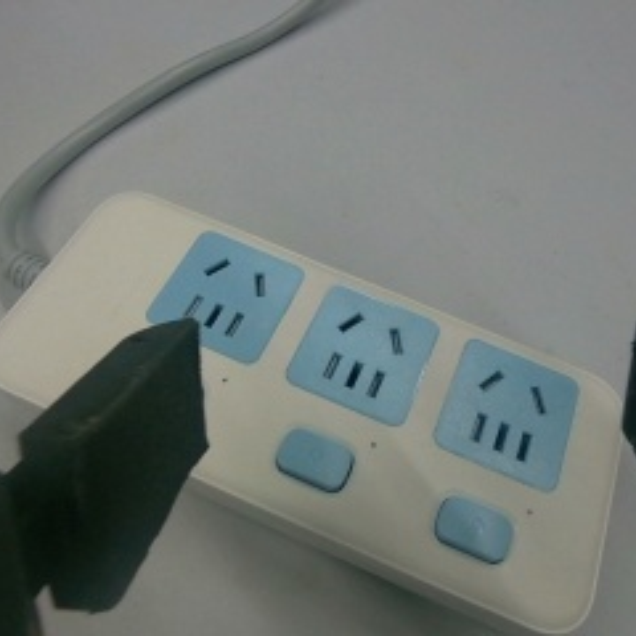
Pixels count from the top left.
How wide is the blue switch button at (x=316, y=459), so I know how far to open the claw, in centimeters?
1.2 centimeters.

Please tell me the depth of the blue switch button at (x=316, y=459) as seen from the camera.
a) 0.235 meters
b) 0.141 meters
b

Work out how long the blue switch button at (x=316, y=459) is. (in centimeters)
1.8 centimeters.

